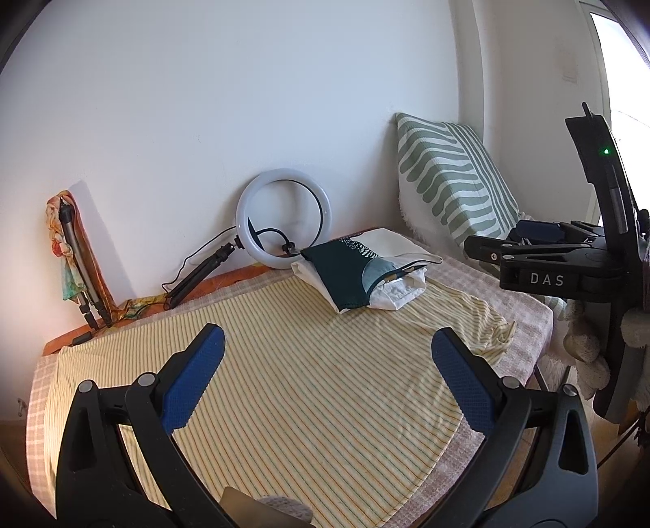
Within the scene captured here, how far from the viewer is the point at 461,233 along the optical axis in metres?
0.696

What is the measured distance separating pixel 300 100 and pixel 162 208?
0.428m

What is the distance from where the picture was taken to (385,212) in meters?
0.904

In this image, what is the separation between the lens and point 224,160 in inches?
20.37

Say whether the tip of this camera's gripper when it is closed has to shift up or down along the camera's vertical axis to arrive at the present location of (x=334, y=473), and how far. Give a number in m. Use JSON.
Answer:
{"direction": "down", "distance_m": 0.226}

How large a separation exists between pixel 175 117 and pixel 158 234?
0.271 m

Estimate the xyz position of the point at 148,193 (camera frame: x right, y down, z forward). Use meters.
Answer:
(-0.394, -0.149, 0.440)

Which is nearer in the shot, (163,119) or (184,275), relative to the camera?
(163,119)

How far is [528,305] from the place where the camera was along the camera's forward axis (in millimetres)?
461

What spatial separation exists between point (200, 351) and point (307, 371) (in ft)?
1.050

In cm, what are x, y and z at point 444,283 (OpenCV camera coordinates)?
(28.9, 5.5, 56.2)

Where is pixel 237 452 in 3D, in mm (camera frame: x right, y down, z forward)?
(-117, 253, 244)

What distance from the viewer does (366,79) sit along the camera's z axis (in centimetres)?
61.1

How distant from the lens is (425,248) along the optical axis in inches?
28.66

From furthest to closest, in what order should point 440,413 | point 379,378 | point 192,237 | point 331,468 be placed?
point 192,237, point 379,378, point 440,413, point 331,468

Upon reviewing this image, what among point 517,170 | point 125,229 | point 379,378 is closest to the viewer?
point 379,378

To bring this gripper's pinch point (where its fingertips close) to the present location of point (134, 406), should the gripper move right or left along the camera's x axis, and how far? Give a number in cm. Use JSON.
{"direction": "left", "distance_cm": 5.8}

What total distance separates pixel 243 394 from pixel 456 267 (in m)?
0.597

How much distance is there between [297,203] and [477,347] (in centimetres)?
56.5

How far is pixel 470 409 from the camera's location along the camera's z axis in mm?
67

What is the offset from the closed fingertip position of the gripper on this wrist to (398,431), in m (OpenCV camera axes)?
(0.100, 0.198, 0.143)

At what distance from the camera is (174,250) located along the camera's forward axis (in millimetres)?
528

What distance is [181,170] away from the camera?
1.534 feet

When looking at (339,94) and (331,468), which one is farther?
(339,94)

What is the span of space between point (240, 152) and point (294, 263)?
298 millimetres

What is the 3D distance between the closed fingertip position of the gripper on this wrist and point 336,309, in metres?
0.349

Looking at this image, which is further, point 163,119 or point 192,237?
point 192,237
